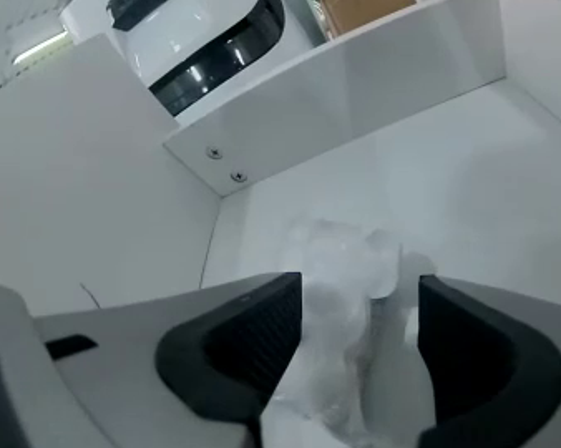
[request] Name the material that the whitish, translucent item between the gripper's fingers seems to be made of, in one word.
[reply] plastic
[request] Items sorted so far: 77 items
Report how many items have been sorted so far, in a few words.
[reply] 77 items
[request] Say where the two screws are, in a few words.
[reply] in the white panel
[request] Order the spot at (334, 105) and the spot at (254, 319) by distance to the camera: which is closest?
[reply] the spot at (254, 319)
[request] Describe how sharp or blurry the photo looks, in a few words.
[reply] somewhat blurry and low-resolution
